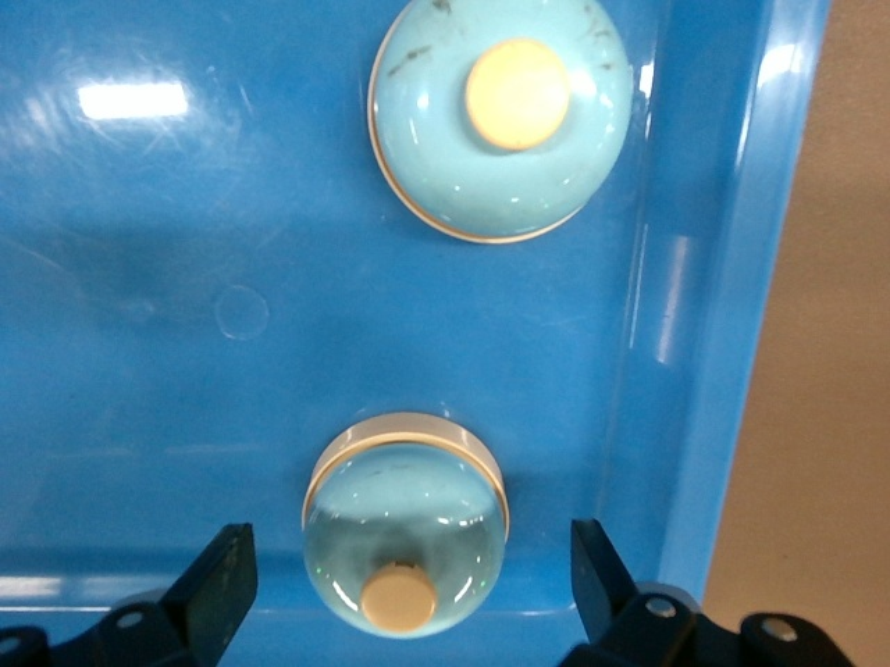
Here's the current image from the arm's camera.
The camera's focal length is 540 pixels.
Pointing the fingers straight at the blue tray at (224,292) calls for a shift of 0.05 m to the left and 0.07 m up.
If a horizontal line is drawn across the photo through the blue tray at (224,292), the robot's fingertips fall below it.
